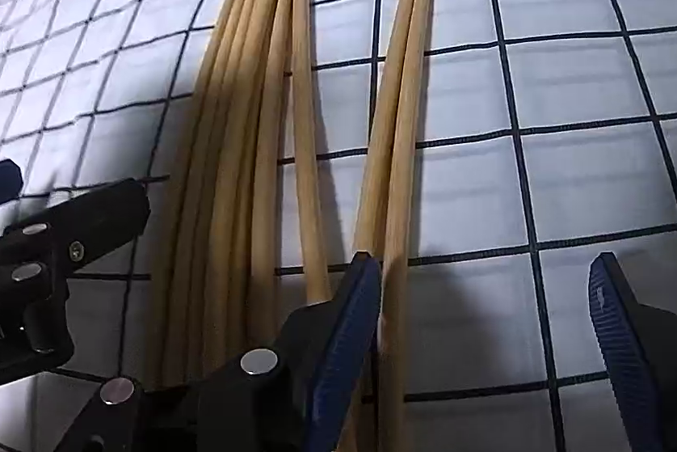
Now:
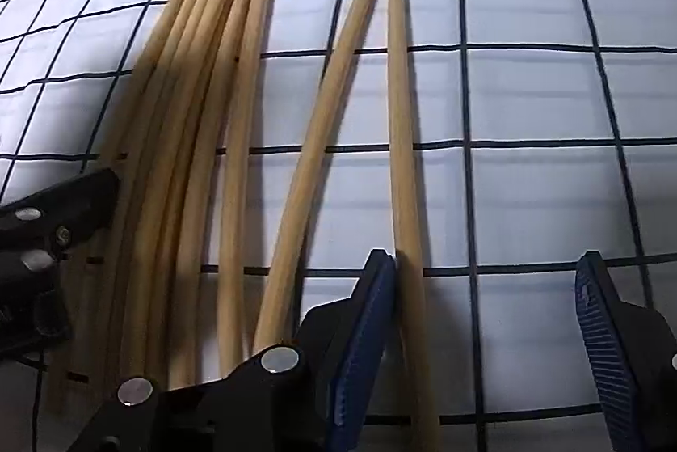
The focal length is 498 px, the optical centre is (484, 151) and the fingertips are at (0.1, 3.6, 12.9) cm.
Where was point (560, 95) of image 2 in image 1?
[595, 79]
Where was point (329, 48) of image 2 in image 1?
[375, 56]
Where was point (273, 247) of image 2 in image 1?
[349, 245]
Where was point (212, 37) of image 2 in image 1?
[259, 56]
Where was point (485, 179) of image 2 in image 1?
[536, 162]
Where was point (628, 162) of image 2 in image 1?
[666, 136]
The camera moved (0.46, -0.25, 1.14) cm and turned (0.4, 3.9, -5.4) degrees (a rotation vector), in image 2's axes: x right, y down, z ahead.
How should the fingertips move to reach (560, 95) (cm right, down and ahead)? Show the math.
Match in image 1: (595, 79)
Lens distortion: small
Corrected for the turn = (595, 79) rotated by (-0.4, -3.9, 5.4) degrees = (566, 92)
Parallax in x = 566 - 560 = 6 px, too small to triangulate
Depth by eye ~ 16.1 cm
Right of the camera = (x - centre x) * depth / focal length = (560 - 484) * 16.1 / 498 = 2.5 cm
Down from the camera = (y - centre y) * depth / focal length = (95 - 151) * 16.1 / 498 = -1.8 cm
From the fingertips = (right, down, depth) - fingertips = (2.5, -1.8, 16.1) - (0.1, 3.6, 12.9) = (2.4, -5.4, 3.2) cm
Between the fingers? no
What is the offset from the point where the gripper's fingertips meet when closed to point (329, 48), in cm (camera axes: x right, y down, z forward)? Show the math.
Match in image 1: (375, 56)
Lens distortion: too large to triangulate
Depth by eye ~ 16.8 cm
Right of the camera ~ -5.5 cm
Down from the camera ~ -3.7 cm
From the fingertips = (right, down, depth) - fingertips = (-5.5, -3.7, 16.8) - (0.1, 3.6, 12.9) = (-5.6, -7.3, 3.9) cm
Between the fingers? no
